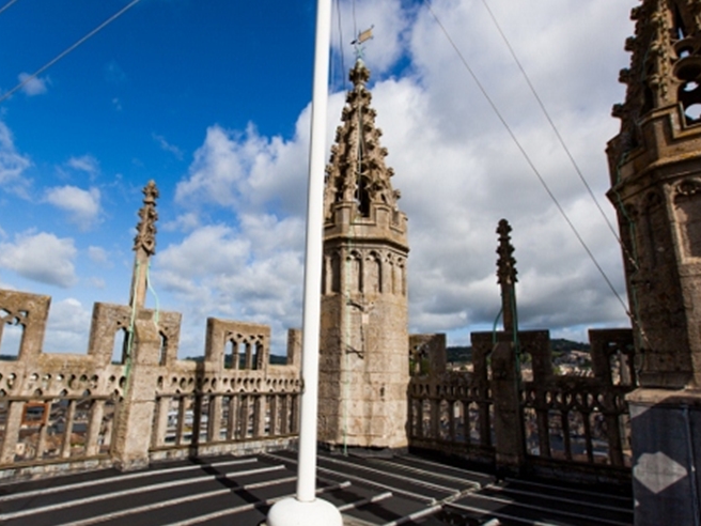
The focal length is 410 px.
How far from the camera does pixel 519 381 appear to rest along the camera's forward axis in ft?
41.1

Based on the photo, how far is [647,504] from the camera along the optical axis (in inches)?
262

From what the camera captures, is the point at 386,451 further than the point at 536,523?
Yes

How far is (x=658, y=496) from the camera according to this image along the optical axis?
261 inches

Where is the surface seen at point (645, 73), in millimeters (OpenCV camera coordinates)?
(5984, -3904, 9057)

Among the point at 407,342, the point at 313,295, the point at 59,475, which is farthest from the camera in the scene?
the point at 407,342

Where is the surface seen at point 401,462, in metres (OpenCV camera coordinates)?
(1.39, 5.77, 12.01)

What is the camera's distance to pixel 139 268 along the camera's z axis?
1073 centimetres

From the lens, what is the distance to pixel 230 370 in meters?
12.7

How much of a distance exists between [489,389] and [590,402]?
8.52 feet

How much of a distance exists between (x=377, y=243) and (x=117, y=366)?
8778 millimetres

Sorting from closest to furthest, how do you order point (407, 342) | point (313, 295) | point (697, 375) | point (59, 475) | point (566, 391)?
point (313, 295) → point (697, 375) → point (59, 475) → point (566, 391) → point (407, 342)

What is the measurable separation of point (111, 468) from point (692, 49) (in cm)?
1554

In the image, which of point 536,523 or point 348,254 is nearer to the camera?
point 536,523

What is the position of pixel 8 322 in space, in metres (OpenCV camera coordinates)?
(-7.86, 1.35, 8.52)

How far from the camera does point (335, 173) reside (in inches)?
604

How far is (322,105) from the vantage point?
16.7 ft

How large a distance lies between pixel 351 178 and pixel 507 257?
5.92 metres

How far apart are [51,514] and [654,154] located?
1224 cm

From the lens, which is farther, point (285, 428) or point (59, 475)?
point (285, 428)

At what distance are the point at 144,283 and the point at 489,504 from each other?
387 inches

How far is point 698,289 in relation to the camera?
290 inches

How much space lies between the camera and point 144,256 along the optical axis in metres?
10.9
